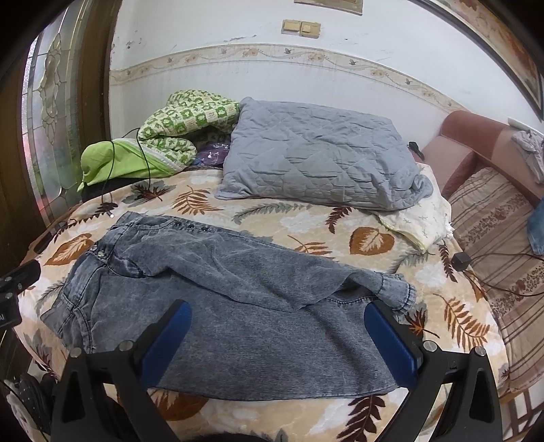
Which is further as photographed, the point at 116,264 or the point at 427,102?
the point at 427,102

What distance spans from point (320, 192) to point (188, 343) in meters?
0.48

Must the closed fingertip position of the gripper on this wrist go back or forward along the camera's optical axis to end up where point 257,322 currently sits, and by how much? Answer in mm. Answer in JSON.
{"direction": "forward", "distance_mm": 144}

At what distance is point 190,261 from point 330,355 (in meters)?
0.24

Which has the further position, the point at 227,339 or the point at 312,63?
the point at 312,63

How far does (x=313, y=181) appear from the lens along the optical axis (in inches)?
21.26

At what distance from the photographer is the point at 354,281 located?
0.28 metres

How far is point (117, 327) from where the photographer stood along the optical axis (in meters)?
0.21

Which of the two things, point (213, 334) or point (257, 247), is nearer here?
point (213, 334)

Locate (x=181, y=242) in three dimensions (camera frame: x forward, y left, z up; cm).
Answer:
(33.1, 16.2, -0.5)

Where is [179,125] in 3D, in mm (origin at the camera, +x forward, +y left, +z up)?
(567, 324, 382)

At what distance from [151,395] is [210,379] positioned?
8.9cm

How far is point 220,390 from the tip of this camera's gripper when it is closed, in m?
0.17

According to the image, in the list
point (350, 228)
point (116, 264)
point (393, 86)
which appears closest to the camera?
point (116, 264)

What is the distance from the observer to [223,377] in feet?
0.67

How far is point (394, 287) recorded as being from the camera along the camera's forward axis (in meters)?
0.26

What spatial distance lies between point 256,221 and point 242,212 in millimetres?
52

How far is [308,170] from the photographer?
0.53m

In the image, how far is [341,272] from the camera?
284mm

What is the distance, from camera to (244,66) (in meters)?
0.71

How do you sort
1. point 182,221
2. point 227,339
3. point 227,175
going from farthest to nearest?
point 227,175, point 182,221, point 227,339

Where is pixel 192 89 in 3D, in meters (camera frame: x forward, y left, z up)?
(0.726, 0.390, 0.697)

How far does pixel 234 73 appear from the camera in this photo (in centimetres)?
72.8

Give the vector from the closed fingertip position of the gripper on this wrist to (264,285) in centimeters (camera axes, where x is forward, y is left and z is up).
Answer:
(19.3, 2.0, -3.5)

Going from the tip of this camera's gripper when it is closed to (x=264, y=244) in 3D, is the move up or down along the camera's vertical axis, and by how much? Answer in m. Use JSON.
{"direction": "up", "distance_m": 0.027}

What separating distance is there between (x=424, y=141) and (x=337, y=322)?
43.22 inches

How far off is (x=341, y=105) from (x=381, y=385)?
1.02 meters
